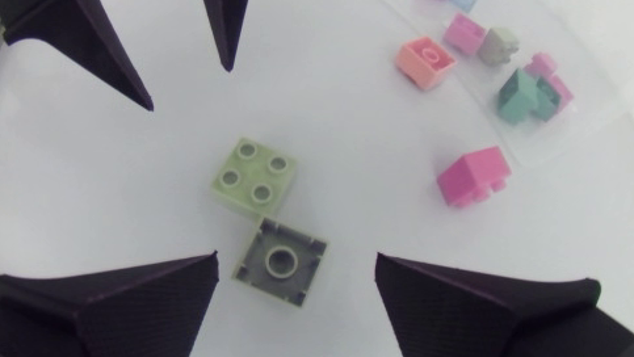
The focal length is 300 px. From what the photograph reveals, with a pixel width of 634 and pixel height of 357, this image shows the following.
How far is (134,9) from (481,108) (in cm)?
31.6

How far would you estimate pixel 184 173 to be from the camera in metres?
0.151

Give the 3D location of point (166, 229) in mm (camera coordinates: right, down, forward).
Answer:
(-77, 26, 137)

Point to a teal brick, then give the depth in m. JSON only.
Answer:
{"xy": [523, 92], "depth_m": 0.176}

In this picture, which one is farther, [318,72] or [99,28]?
[318,72]

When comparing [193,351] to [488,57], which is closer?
[193,351]

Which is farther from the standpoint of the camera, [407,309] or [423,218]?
[423,218]

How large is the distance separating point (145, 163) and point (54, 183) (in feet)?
0.230

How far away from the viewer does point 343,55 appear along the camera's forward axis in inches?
8.06

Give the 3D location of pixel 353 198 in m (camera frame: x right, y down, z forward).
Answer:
(0.020, 0.011, 0.159)

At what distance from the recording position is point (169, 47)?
190 mm

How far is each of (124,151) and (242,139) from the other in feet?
0.260

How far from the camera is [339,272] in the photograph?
0.141 metres

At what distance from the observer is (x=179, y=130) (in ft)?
0.530

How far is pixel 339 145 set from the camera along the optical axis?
172 millimetres

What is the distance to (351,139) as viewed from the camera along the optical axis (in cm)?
17.4

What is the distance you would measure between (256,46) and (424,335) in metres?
0.202

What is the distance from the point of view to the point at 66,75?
0.555ft
